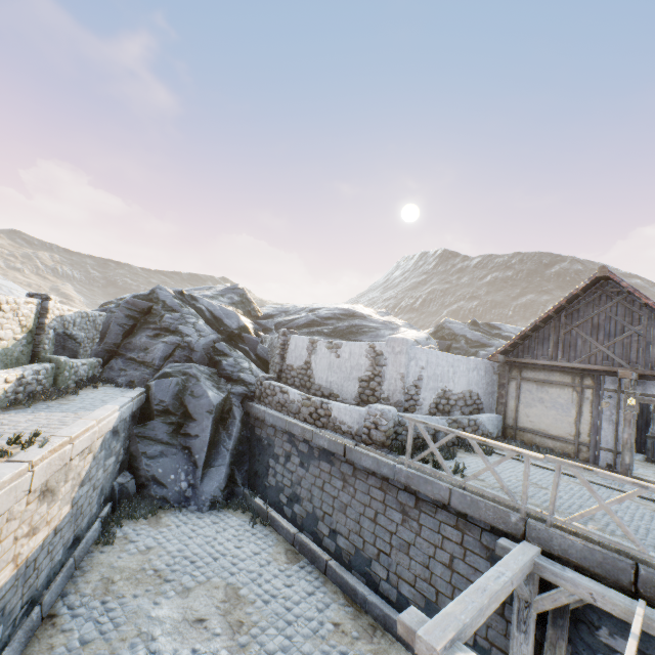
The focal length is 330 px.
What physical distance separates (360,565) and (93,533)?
23.3 feet

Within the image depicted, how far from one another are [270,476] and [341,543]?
12.2 feet

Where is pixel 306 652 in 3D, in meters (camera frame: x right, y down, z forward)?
(-0.41, 6.29, 6.34)

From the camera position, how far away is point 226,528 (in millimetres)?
10117

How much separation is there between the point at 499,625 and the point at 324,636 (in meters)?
3.42

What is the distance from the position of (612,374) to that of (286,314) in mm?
21020

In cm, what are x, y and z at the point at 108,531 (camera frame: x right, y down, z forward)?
(-605, 565, 907)

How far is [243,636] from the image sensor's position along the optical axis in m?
6.52

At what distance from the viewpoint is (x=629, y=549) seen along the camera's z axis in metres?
4.89

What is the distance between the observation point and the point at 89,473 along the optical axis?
26.5 ft

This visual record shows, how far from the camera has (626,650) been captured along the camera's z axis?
347 centimetres

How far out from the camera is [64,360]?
11070 millimetres

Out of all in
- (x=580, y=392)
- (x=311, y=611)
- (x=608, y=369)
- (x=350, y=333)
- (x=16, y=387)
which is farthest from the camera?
(x=350, y=333)

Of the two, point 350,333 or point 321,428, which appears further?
point 350,333

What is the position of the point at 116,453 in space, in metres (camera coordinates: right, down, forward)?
(-6.53, 3.91, 10.12)

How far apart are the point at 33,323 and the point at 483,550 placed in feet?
46.3

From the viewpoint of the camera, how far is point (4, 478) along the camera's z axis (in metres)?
4.72

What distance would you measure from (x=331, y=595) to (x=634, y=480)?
6.83m

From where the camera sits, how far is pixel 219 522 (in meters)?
10.4

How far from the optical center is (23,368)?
934 centimetres

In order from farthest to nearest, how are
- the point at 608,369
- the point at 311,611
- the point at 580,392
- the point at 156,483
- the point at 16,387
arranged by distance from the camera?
the point at 156,483, the point at 580,392, the point at 608,369, the point at 16,387, the point at 311,611

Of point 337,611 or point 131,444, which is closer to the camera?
point 337,611

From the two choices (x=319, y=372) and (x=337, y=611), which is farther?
(x=319, y=372)
